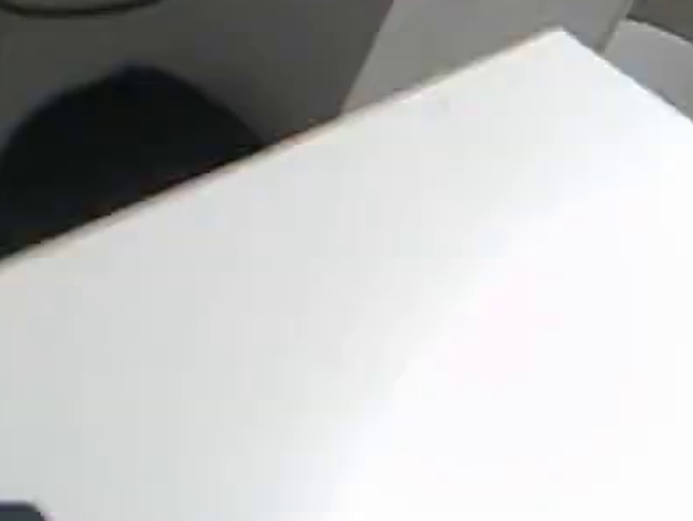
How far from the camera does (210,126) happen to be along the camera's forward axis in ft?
4.512

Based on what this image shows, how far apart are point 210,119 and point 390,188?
0.686m

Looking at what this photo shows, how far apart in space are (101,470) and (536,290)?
0.794ft

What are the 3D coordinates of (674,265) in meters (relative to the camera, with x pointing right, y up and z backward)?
(0.158, -0.003, -0.758)

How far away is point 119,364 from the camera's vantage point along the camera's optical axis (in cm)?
57.1

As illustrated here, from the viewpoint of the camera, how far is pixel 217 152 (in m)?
1.354

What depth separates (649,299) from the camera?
2.386 ft

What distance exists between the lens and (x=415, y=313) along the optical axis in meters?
0.655

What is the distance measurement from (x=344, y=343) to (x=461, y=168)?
0.518 ft

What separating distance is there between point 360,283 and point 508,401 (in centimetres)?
7.9

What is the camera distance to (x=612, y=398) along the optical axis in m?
0.663

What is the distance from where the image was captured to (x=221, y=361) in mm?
592

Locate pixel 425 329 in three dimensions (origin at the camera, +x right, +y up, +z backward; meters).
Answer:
(0.033, -0.028, -0.651)

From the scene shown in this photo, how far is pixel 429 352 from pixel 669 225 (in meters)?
0.200

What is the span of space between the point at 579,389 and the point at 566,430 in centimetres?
2.8

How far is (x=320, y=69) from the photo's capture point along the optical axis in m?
1.345

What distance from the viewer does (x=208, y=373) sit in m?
0.585

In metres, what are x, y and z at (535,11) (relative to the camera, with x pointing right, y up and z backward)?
(0.180, 0.238, -1.507)
